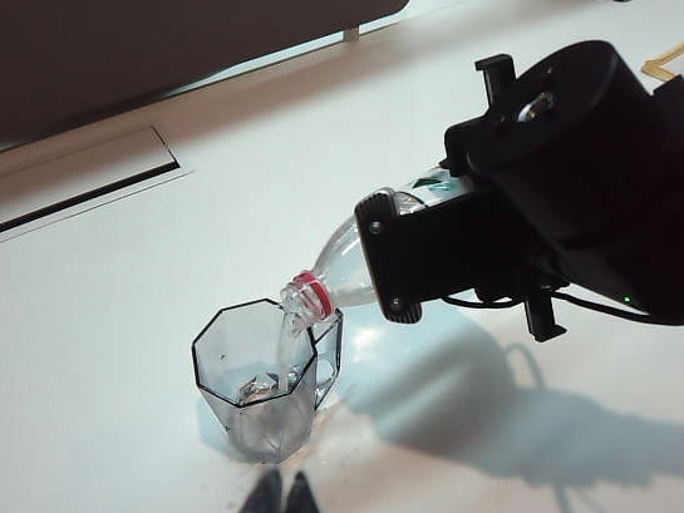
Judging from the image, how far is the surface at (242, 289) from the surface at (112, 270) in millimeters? approx. 131 millimeters
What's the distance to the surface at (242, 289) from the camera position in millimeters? approx. 530 millimeters
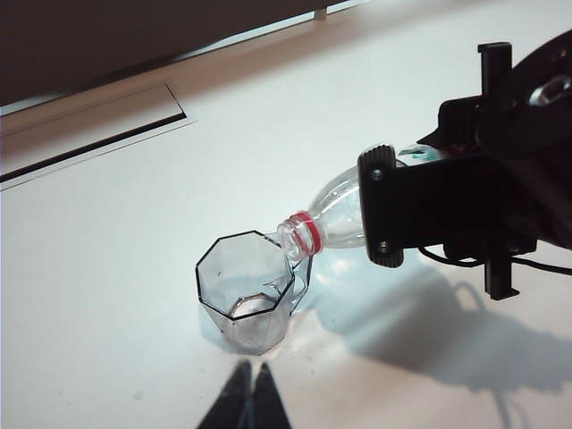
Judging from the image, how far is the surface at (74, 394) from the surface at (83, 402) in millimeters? approx. 12 millimeters
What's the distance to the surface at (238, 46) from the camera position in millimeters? approx. 709 millimeters
